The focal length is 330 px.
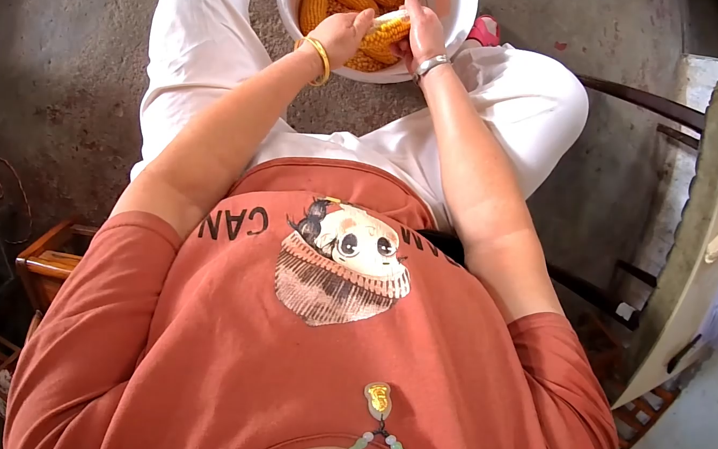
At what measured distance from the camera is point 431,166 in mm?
416

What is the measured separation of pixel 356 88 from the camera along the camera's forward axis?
0.767 m

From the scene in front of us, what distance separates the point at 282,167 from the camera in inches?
12.41

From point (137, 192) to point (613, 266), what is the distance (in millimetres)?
1758

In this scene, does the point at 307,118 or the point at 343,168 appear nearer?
the point at 343,168

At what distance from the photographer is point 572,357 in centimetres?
20.4

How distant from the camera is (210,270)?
0.189 m

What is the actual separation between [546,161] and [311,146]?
0.306 meters

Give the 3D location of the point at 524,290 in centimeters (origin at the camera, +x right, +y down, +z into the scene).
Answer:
(15.3, 6.2, 27.4)

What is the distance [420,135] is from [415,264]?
25.7 centimetres

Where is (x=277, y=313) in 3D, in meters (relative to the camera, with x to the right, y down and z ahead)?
(-0.046, 0.051, 0.180)

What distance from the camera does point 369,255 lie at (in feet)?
0.765

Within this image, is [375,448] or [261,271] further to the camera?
[261,271]

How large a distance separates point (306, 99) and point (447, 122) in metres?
0.494

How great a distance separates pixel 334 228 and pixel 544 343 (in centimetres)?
19.4

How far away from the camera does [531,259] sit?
0.984ft

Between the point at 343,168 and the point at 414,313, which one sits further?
the point at 343,168

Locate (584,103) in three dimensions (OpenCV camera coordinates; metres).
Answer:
(0.321, -0.162, 0.362)

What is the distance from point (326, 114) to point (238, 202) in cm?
58.6

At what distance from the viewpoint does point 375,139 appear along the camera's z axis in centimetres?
45.9

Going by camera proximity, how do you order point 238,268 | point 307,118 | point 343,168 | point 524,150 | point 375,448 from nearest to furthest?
point 375,448, point 238,268, point 343,168, point 524,150, point 307,118

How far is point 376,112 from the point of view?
2.624ft

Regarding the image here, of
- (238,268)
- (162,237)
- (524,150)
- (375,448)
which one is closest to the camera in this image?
(375,448)
